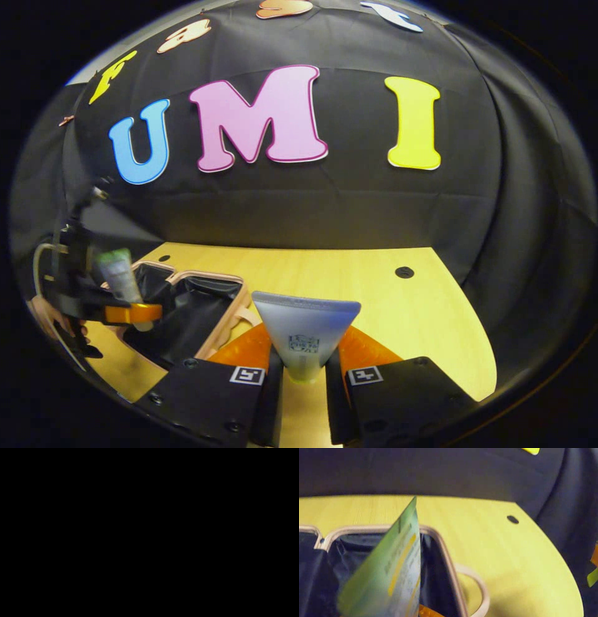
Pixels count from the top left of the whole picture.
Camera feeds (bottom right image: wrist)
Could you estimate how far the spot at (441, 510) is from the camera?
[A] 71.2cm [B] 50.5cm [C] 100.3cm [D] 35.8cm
[B] 50.5cm

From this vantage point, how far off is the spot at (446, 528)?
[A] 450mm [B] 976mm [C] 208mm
[A] 450mm

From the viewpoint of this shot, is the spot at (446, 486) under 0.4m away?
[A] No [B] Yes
[A] No

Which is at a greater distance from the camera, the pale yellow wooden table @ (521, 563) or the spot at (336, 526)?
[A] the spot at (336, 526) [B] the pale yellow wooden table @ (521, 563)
[B] the pale yellow wooden table @ (521, 563)

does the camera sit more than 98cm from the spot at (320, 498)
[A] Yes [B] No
[B] No

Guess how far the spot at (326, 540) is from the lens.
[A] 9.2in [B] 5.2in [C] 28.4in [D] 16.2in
[A] 9.2in

